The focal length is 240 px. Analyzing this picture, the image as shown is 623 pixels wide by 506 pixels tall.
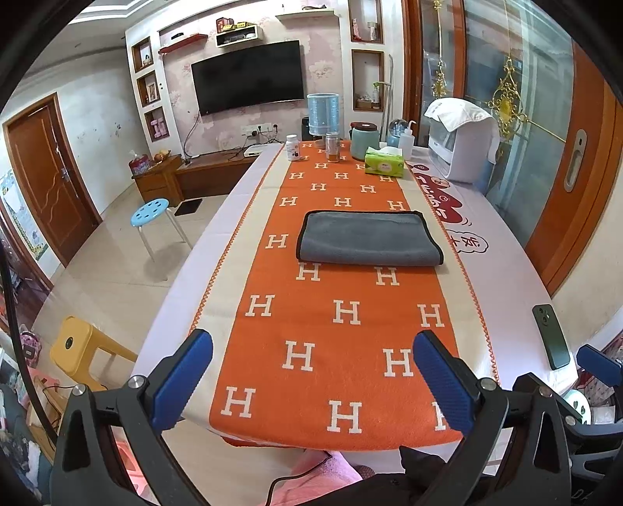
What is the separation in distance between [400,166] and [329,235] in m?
0.41

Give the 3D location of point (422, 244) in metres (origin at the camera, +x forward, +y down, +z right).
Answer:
(0.469, -0.042, 0.238)

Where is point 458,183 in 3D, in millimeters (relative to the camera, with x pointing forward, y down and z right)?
(724, -294, 545)

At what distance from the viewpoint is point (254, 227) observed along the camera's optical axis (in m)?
0.58

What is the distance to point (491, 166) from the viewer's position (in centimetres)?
62.6

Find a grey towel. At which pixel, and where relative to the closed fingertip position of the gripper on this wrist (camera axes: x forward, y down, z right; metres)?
(368, 238), offset (0.371, -0.090, 0.124)

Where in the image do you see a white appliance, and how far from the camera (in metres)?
[461,144], 0.606 metres

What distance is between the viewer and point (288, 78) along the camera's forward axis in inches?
68.22

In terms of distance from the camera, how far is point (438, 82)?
923 millimetres

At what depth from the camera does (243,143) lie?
2260 millimetres

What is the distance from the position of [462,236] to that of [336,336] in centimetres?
41.7

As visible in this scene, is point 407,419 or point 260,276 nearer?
point 407,419

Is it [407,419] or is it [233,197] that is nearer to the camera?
[407,419]

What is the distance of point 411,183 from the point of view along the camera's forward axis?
715mm

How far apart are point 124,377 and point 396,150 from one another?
178.7 cm

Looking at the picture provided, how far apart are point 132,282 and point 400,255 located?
1.92 meters

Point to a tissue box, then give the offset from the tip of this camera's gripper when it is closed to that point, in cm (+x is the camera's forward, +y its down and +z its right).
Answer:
(384, 163), offset (58.9, -36.8, 24.5)

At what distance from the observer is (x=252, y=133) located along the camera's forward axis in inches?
85.79

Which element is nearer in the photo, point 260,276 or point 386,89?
point 260,276

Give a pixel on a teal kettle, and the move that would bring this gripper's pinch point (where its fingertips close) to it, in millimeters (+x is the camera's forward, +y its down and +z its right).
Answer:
[363, 141], offset (663, -488, 200)

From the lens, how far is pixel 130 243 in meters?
1.91

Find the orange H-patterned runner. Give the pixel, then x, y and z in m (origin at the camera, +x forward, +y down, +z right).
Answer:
[339,311], at (0.393, 0.079, 0.049)
